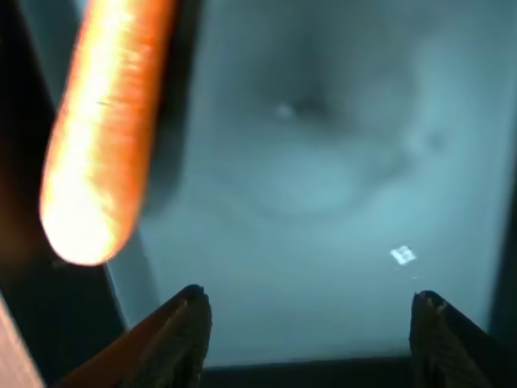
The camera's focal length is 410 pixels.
**Question:** Tell me the horizontal and vertical moves to align the end effector with the carrot at (100, 148).
**Answer:** 6.1 cm to the left, 2.4 cm up

**Question:** How far off is the carrot at (100, 148) from whoever took this picture?
**Answer:** 11.8 cm

